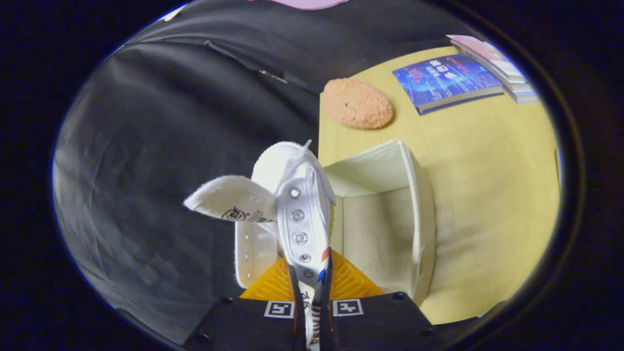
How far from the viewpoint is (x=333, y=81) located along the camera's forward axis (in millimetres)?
352

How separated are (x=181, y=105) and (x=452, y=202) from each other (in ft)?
2.270

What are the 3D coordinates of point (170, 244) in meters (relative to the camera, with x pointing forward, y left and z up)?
(0.290, 0.353, -0.187)

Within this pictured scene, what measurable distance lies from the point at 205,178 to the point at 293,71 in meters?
0.537

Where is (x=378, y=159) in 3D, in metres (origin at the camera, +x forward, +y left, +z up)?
(0.187, -0.075, 0.022)

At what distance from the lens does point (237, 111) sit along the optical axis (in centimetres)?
48.8

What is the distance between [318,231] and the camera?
0.112 meters

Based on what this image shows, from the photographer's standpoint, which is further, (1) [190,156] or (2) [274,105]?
(2) [274,105]

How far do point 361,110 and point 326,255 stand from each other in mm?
310

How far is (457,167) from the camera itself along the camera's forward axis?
8.70 inches

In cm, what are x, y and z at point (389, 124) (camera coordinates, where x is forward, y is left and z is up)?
(34.5, -17.1, 13.2)

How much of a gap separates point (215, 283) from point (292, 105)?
73.4 cm

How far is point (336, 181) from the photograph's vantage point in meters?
0.269

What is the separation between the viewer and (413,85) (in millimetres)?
282

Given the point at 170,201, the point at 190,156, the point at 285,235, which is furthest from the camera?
the point at 190,156

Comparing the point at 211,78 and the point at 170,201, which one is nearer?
the point at 170,201

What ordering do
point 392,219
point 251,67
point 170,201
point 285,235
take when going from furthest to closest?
1. point 251,67
2. point 170,201
3. point 392,219
4. point 285,235

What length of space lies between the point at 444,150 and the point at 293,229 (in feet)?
0.983

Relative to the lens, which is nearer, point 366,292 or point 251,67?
point 366,292

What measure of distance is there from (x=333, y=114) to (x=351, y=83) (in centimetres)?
9.7

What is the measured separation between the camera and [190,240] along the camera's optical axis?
335 mm

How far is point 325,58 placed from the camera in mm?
488

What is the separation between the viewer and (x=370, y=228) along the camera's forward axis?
0.303m
